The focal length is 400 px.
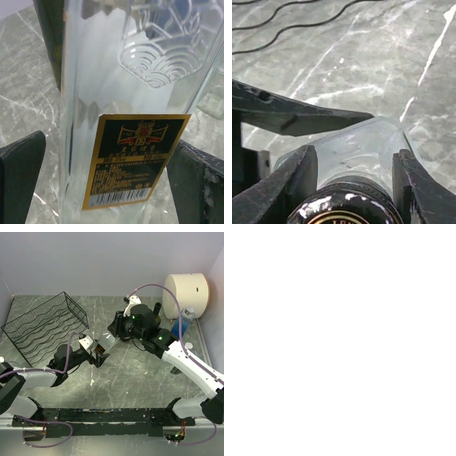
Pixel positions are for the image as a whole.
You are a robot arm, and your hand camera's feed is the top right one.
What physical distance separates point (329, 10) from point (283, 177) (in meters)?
0.414

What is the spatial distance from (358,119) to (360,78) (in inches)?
7.02

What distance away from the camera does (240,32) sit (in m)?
0.554

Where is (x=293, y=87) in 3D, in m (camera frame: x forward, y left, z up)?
(0.498, 0.061, 0.031)

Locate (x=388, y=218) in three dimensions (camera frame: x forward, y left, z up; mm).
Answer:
(100, -11, -27)

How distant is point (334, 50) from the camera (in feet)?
1.584

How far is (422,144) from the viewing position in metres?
0.413

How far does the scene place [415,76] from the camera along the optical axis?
1.417ft

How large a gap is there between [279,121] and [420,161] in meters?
0.194

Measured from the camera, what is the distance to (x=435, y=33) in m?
0.432

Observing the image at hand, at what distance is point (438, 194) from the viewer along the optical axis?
3.74 inches

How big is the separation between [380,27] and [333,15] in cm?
6.8

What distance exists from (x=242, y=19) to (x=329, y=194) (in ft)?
1.632

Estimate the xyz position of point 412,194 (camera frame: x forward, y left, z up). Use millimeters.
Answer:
(96, -17, -20)

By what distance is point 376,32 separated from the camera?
46.4 centimetres

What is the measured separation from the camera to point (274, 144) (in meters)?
0.493

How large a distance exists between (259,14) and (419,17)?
224mm

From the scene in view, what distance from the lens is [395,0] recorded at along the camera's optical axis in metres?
0.462
